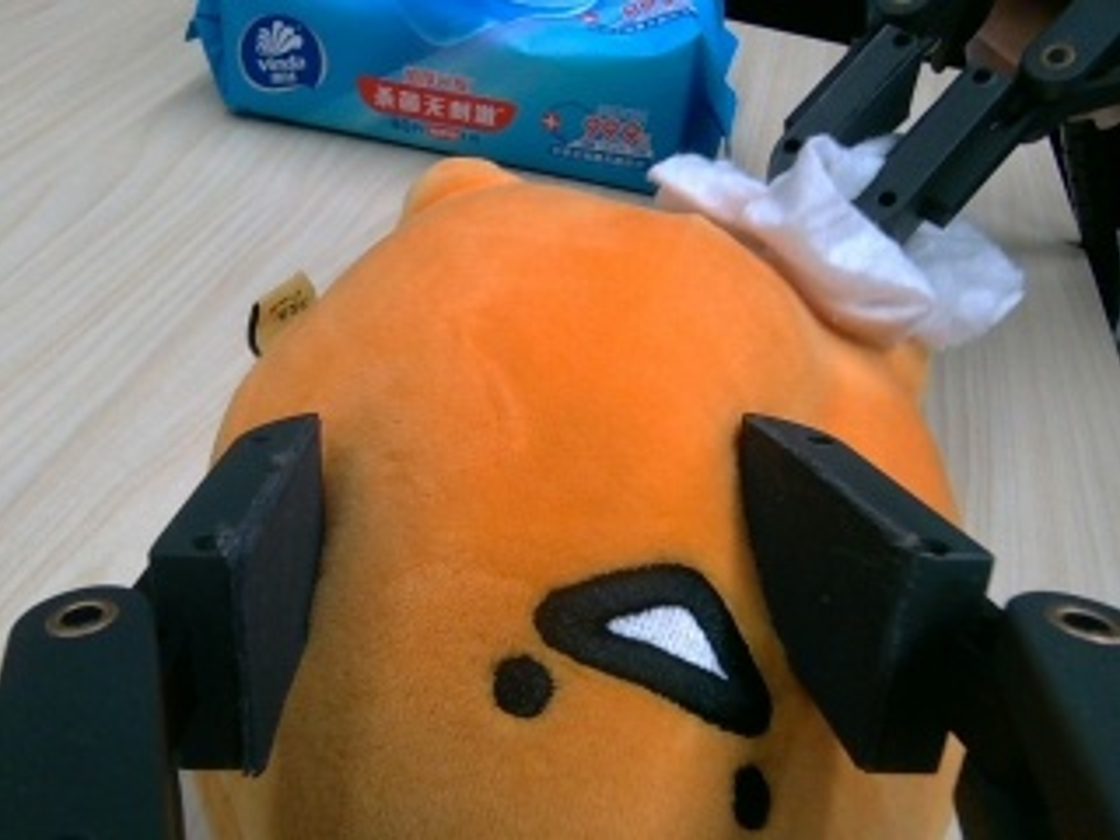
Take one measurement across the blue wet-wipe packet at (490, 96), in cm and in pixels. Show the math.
Actual span ≈ 19.9 cm
Edges: (222, 96), (733, 96)
Span in the image = 733 − 222 = 511 px
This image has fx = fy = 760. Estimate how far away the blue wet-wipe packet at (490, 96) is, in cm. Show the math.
Depth = focal length × actual span / span in the image = 760 × 19.9 / 511 = 29.6 cm
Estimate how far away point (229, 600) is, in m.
0.067
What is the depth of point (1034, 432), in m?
0.230
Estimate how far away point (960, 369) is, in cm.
24.6
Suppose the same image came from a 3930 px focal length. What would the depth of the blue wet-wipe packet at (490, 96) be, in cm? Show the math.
Depth = focal length × actual span / span in the image = 3930 × 19.9 / 511 = 153.0 cm
